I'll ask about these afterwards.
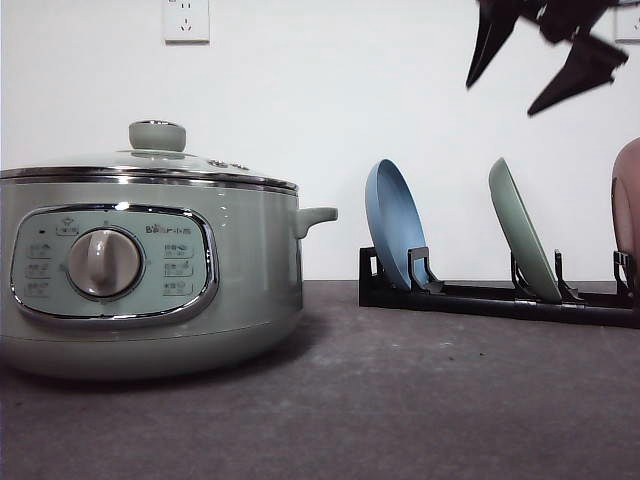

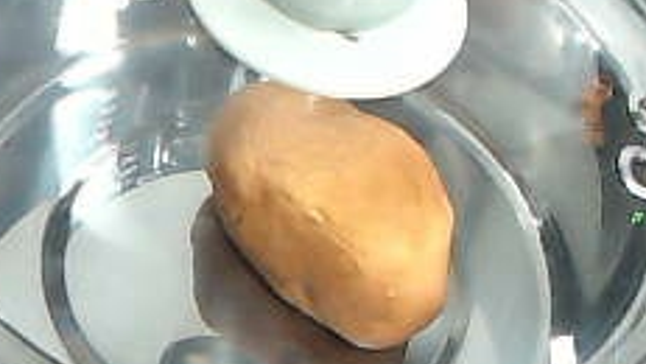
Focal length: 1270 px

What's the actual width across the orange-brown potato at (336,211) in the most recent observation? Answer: About 3.4 inches.
